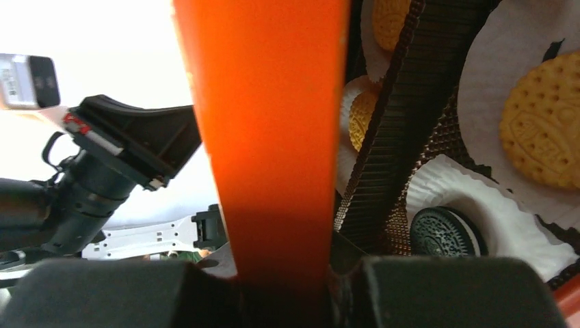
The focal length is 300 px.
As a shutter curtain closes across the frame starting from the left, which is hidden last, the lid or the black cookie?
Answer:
the black cookie
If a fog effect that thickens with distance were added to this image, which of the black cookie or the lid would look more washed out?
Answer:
the black cookie
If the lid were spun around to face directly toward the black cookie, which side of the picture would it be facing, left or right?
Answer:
right
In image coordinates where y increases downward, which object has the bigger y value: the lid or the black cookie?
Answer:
the black cookie
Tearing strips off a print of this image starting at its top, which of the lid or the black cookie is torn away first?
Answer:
the lid
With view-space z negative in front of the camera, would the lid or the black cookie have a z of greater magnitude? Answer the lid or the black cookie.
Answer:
the black cookie
